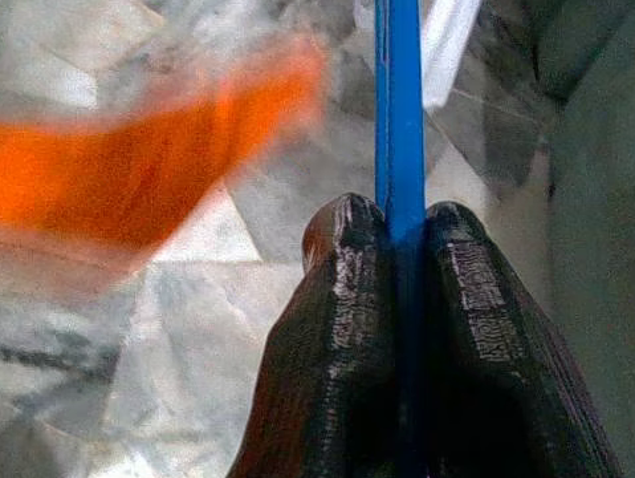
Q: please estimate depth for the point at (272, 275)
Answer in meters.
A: About 0.864 m.
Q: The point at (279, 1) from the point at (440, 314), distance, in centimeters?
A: About 118.4 cm.
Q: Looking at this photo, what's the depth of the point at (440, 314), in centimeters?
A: About 7.0 cm.
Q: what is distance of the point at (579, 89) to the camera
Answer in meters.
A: About 0.912 m.
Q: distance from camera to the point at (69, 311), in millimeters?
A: About 798 mm.
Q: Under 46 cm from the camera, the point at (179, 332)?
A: No.
